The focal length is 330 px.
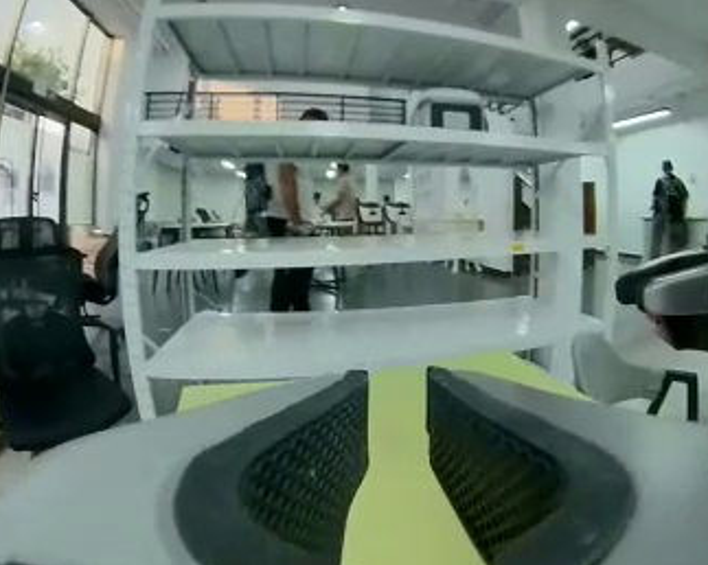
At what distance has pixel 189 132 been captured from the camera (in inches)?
35.95

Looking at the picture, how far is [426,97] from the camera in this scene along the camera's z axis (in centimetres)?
118.5

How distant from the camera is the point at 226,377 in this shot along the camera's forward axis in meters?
1.078

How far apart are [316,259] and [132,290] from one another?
23.58 inches

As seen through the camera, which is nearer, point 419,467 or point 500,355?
point 419,467

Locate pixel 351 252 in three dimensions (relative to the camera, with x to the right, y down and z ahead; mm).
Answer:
(-8, -93, 1064)

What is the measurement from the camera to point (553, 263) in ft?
5.666

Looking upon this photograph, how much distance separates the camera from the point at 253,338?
4.410 feet

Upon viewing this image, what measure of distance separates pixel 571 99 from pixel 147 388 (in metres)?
2.392

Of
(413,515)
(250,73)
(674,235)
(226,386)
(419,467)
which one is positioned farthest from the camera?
(674,235)

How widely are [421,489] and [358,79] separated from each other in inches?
66.41

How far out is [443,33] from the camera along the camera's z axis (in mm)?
957

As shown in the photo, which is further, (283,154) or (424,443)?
(283,154)

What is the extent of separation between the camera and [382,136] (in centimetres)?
100.8

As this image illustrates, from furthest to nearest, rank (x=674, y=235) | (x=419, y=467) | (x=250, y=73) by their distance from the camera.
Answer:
(x=674, y=235), (x=250, y=73), (x=419, y=467)

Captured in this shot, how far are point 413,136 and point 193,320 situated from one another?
1242mm

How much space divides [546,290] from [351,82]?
1.632m

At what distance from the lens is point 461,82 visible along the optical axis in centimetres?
144.9

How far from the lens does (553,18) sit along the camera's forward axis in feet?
4.639

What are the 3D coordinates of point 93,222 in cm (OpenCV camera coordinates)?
(-470.0, -86.1, 519.0)

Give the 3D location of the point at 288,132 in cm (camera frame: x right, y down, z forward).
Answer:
(-21.4, -45.9, 95.9)

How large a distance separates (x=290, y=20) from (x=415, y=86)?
2.815ft

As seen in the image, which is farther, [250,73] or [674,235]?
[674,235]
